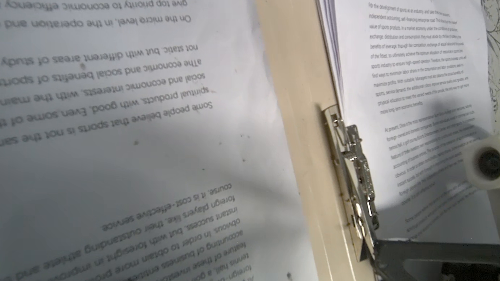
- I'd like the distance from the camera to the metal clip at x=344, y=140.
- 156 mm
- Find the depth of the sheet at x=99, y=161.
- 94 mm
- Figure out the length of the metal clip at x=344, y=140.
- 88 mm
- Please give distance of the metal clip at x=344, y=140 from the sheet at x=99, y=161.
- 133 mm
